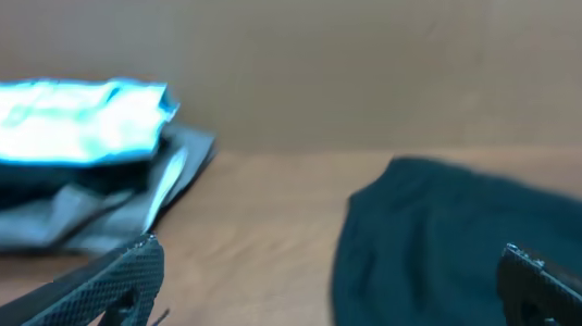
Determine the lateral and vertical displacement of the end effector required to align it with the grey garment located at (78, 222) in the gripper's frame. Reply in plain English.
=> To line the gripper up with the grey garment located at (78, 222) in its own frame, it should move 245 mm left and 154 mm down.
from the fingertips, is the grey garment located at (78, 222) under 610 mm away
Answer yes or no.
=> yes
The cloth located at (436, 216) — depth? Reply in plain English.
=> The camera is 464 mm from the cloth located at (436, 216).
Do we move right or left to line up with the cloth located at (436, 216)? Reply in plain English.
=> I'm going with right.
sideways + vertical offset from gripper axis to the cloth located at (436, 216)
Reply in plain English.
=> To center the cloth located at (436, 216) on the tool axis, the gripper moves 135 mm right and 232 mm down.
